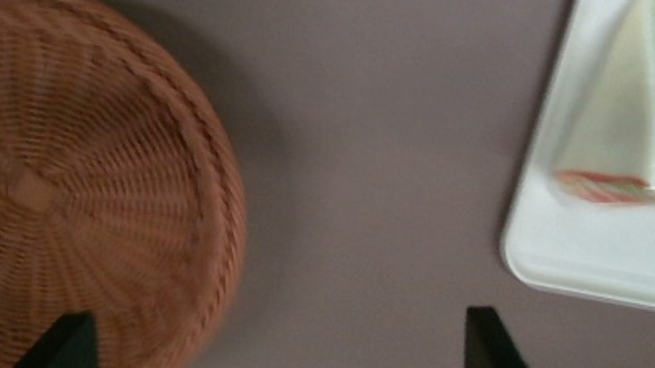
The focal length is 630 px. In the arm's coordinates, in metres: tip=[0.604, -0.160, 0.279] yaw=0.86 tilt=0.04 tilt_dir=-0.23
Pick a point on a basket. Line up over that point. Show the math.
Basket: at (41, 171)
Where the gripper would land: (340, 105)
Gap right in the image ~ -0.204 m
Gap up in the image ~ -0.041 m
Image right, in the arm's axes = (cos(yaw), sin(yaw)) = (cos(0.86), sin(0.86)) = (0.652, 0.758)
Image up, in the arm's axes = (-sin(yaw), cos(yaw)) = (-0.758, 0.652)
Move = gap right * image right + gap up * image up = -0.204 * (0.652, 0.758) + (-0.041) * (-0.758, 0.652) = (-0.102, -0.181) m
Target = tip + move = (0.604, -0.160) + (-0.102, -0.181) = (0.502, -0.341) m
Length of the move = sqrt((-0.102)**2 + (-0.181)**2) = 0.208 m
Already lined up (within 0.02 m)? 0.208 >= 0.02, so no
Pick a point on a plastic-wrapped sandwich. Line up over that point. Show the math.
Plastic-wrapped sandwich: at (642, 138)
Where the gripper would land: (340, 105)
Gap right in the image ~ 0.177 m
Gap up in the image ~ -0.006 m
Image right, in the arm's axes = (cos(yaw), sin(yaw)) = (cos(0.86), sin(0.86)) = (0.652, 0.758)
Image up, in the arm's axes = (-sin(yaw), cos(yaw)) = (-0.758, 0.652)
Move = gap right * image right + gap up * image up = 0.177 * (0.652, 0.758) + (-0.006) * (-0.758, 0.652) = (0.120, 0.130) m
Target = tip + move = (0.604, -0.160) + (0.120, 0.130) = (0.724, -0.030) m
Length of the move = sqrt(0.120**2 + 0.130**2) = 0.177 m
Already lined up (within 0.02 m)? 0.177 >= 0.02, so no
